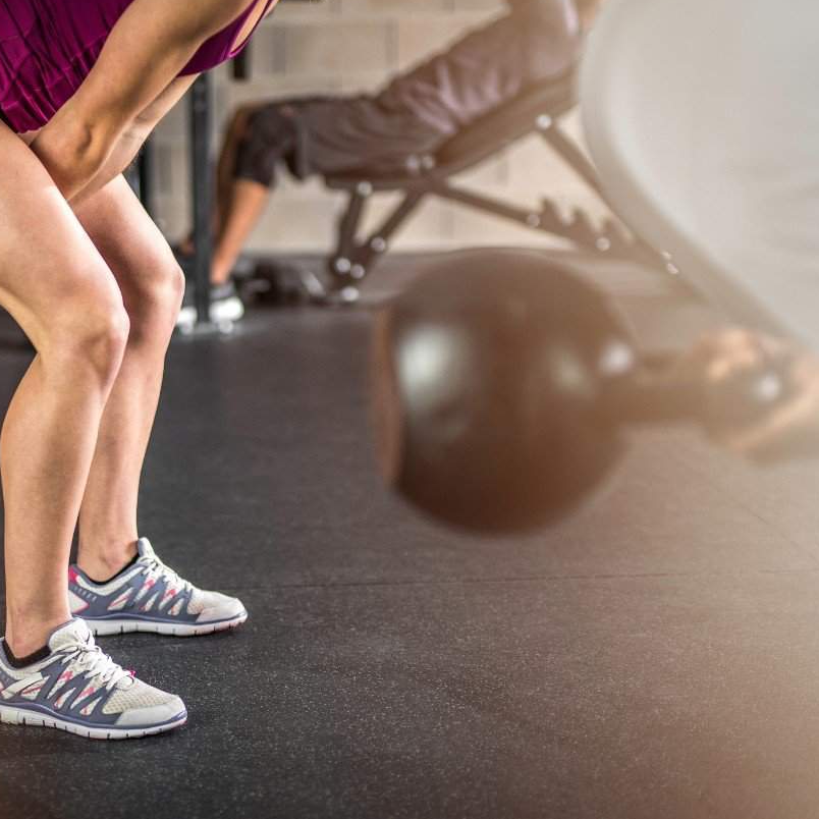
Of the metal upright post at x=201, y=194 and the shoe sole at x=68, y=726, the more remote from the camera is the metal upright post.
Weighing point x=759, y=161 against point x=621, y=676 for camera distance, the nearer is point x=759, y=161.
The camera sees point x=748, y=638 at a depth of 2.52 m.
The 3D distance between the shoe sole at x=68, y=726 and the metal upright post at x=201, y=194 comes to 2.81 m.
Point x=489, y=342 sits 1.72 m from the camera.
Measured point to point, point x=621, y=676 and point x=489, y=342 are 0.82 m apart.
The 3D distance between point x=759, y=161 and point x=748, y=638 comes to 0.98 m.
